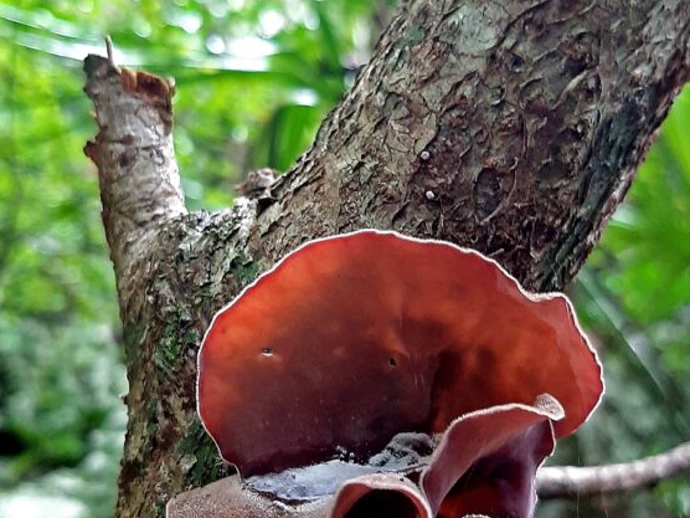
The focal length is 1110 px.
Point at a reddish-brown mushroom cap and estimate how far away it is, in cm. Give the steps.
Pixel: (381, 353)
Edge pixels: (201, 372), (578, 329)
Size in pixels = √((578 - 201)² + (372 - 329)²) = 379 px
Physical size ≈ 6.0 cm
Distance = focal length · physical size / size in pixels = 1110 · 6.0 / 379 = 17.6 cm
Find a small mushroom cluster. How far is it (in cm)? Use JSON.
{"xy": [396, 460], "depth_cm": 17.9}
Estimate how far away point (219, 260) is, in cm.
20.3
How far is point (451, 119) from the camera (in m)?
0.19
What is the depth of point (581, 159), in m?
0.20
